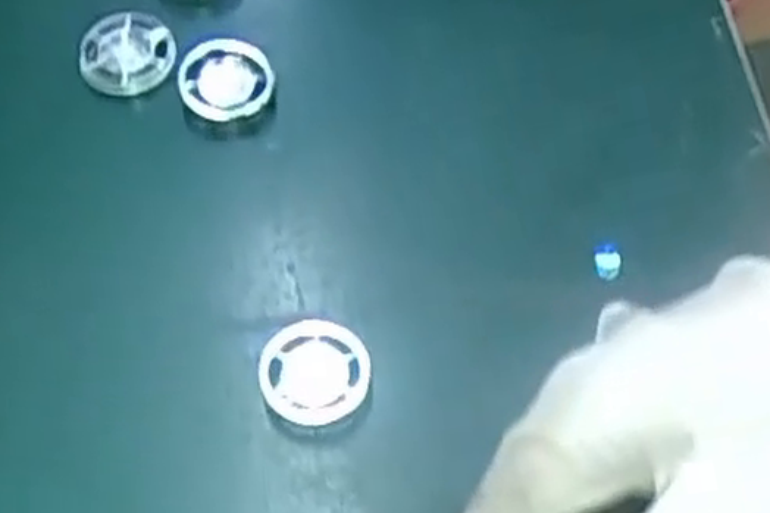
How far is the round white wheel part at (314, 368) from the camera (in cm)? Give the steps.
Edge pixels: (257, 374), (371, 374)
True size ≈ 4.2 cm
Size in pixels = 371 - 257 = 114 px
Focal length ≈ 1130 px
Distance from the camera = focal length · true size / size in pixels = 1130 · 4.2 / 114 = 41.6 cm
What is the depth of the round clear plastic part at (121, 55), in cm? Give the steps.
Edge pixels: (78, 55), (177, 55)
True size ≈ 4.2 cm
Size in pixels = 177 - 78 = 99 px
Distance from the camera = focal length · true size / size in pixels = 1130 · 4.2 / 99 = 47.9 cm
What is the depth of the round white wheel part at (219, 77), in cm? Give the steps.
Edge pixels: (176, 80), (275, 80)
True size ≈ 4.2 cm
Size in pixels = 275 - 176 = 99 px
Distance from the camera = focal length · true size / size in pixels = 1130 · 4.2 / 99 = 47.9 cm
